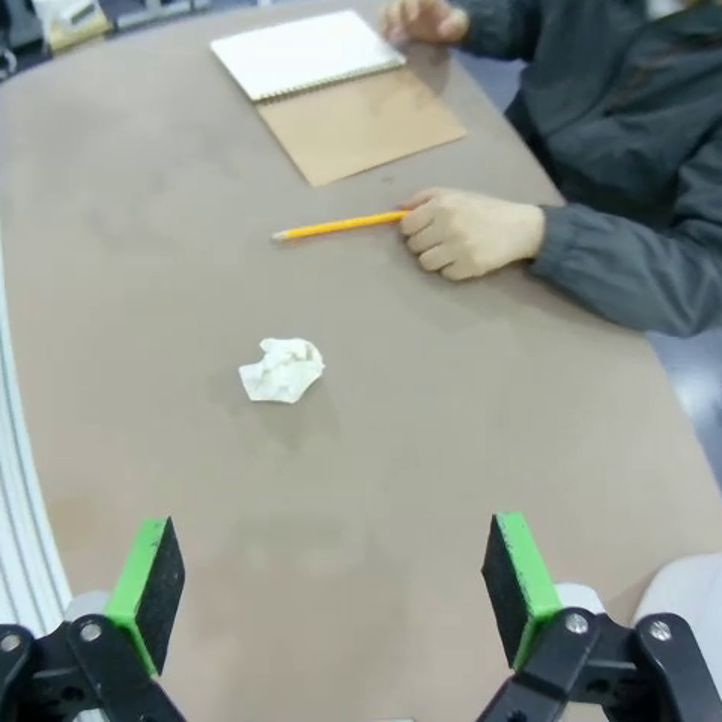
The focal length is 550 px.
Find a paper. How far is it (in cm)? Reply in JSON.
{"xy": [292, 364], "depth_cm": 42.7}
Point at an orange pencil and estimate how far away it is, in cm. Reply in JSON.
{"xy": [393, 217], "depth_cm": 51.8}
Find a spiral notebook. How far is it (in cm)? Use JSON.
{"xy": [336, 94], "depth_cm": 58.5}
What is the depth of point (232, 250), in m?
0.50
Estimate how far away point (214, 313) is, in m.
0.47
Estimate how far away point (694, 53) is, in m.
0.41
